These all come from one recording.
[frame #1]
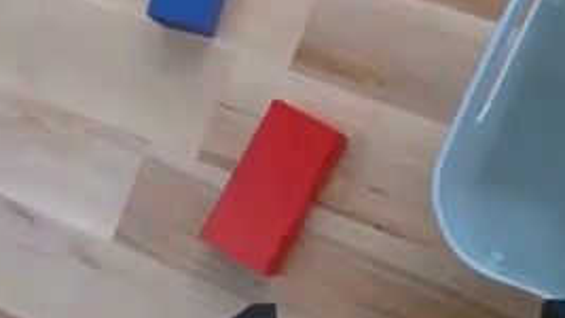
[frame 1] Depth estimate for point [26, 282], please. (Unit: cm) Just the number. 29.6
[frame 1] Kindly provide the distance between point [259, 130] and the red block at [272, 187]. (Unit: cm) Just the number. 2.3
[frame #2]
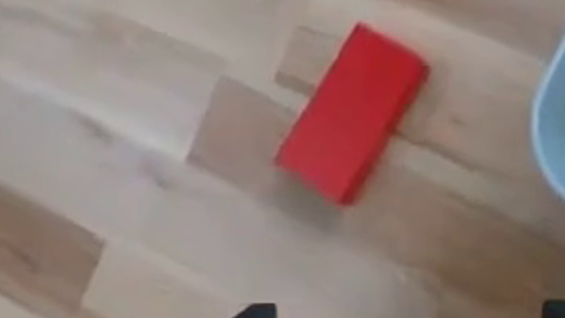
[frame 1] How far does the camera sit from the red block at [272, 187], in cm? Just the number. 25.9
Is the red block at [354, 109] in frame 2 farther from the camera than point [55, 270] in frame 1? no
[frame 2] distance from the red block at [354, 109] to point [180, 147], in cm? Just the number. 7.9
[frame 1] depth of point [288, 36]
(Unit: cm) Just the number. 28.5
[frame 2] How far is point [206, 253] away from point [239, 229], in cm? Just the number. 1.7
